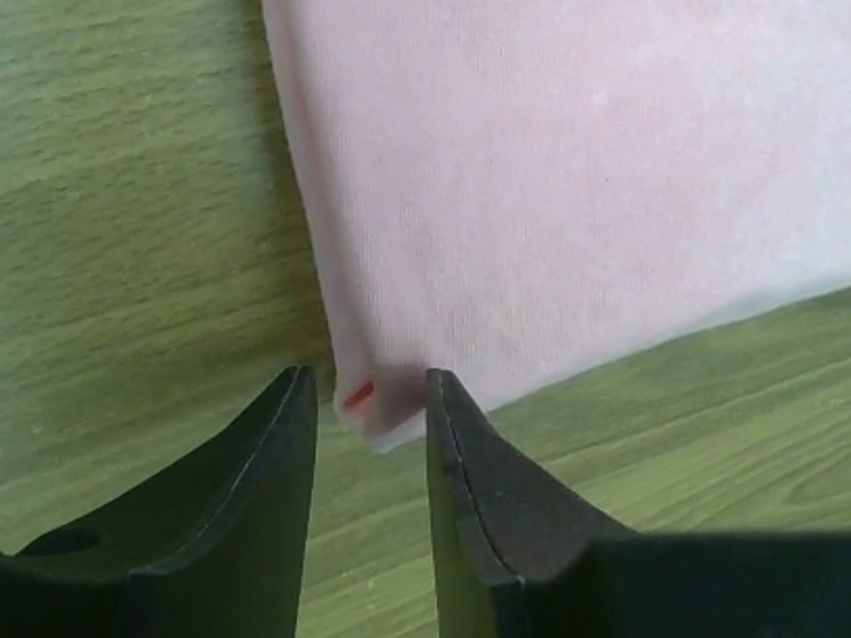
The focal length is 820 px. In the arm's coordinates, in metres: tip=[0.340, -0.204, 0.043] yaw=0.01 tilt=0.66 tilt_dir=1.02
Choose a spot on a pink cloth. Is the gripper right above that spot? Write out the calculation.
Pink cloth: at (651, 59)
Spot straight below the gripper: (353, 370)
Error right in the image ~ 0.064 m
Error up in the image ~ 0.055 m
Image right, in the arm's axes = (cos(yaw), sin(yaw)) = (cos(0.01), sin(0.01)) = (1.000, 0.010)
Image up, in the arm's axes = (-sin(yaw), cos(yaw)) = (-0.010, 1.000)
Move = error right * image right + error up * image up = 0.064 * (1.000, 0.010) + 0.055 * (-0.010, 1.000) = (0.063, 0.056) m
New position = tip + move = (0.340, -0.204) + (0.063, 0.056) = (0.403, -0.148) m
Distance to move = sqrt(0.063**2 + 0.056**2) = 0.084 m
Lined up (within 0.02 m)? 0.084 >= 0.02, so no
